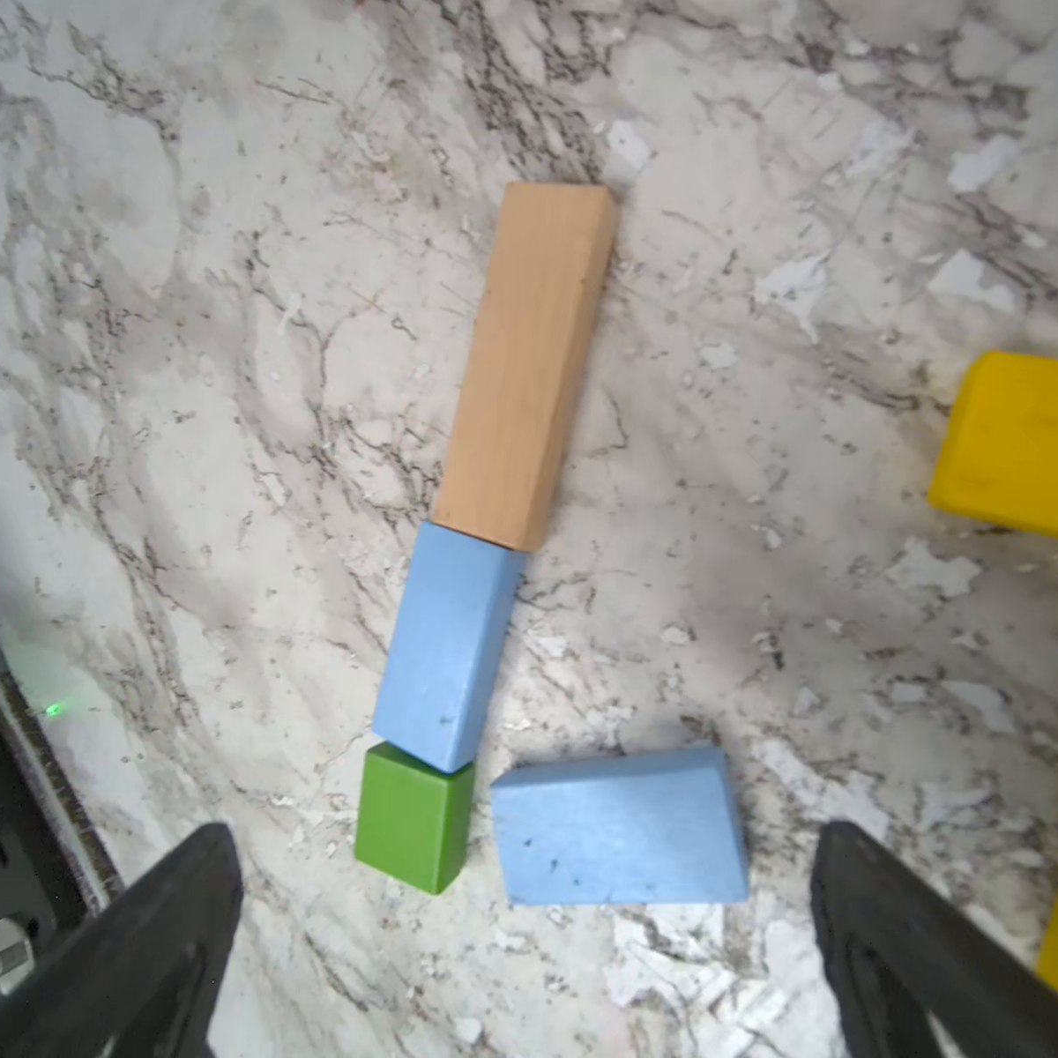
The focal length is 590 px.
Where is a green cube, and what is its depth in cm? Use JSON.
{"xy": [413, 802], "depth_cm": 16.7}
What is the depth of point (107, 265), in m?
0.254
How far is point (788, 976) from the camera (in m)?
0.142
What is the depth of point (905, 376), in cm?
13.6
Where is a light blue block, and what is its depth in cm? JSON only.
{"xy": [614, 828], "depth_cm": 14.5}
